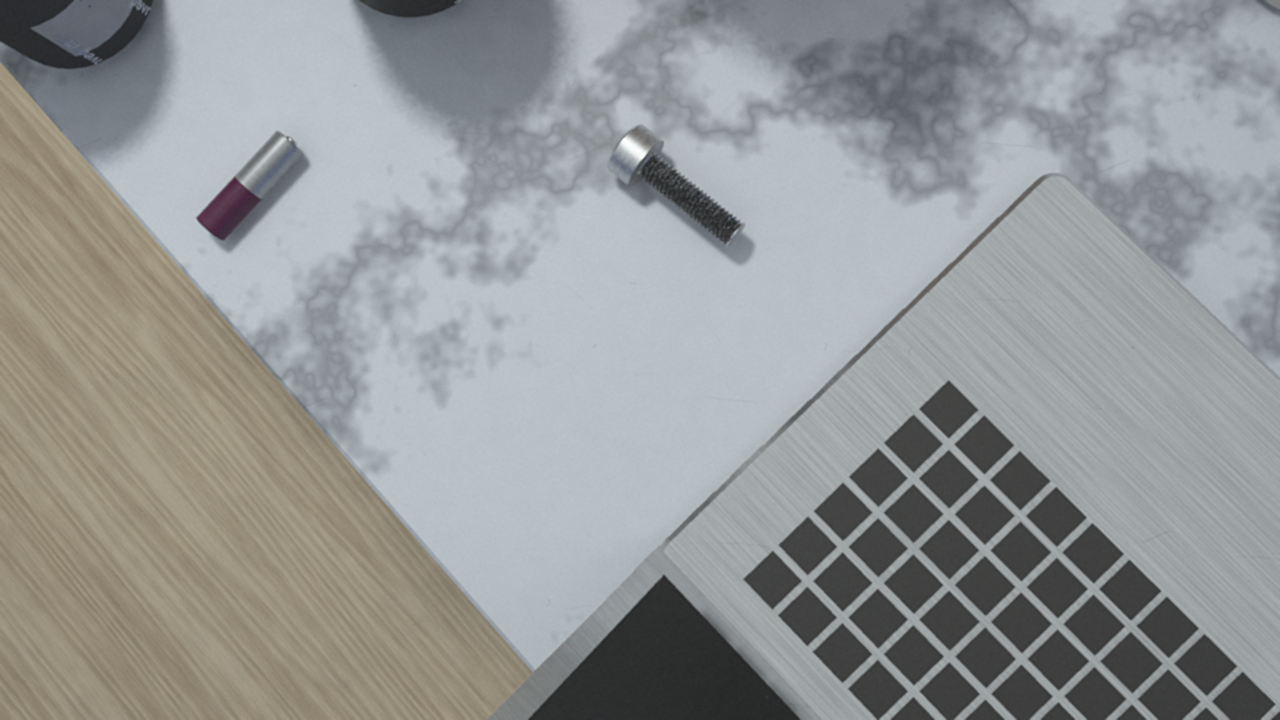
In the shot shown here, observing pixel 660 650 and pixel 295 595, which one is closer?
pixel 660 650

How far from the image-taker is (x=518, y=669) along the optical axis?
3.822ft

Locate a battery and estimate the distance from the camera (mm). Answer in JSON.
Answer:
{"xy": [250, 185], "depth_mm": 463}

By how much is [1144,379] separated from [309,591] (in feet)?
3.155

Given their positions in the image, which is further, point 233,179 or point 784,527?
point 233,179

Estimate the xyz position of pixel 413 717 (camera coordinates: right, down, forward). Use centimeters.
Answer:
(-23.6, 37.2, 116.9)

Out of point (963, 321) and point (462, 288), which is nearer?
point (963, 321)

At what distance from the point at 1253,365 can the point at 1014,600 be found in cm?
12.8

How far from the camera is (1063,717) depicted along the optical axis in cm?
42.2

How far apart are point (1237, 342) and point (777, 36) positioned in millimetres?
217

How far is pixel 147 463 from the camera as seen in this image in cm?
121.4

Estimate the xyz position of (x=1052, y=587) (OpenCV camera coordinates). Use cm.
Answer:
(15.6, 8.6, 42.6)

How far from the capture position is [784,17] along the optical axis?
1.530 ft

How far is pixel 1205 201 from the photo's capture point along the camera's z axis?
1.467 ft

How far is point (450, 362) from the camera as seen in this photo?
1.524 feet

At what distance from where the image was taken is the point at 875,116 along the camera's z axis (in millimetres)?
460

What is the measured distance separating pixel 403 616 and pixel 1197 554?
35.60 inches

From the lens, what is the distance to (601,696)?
1.226ft
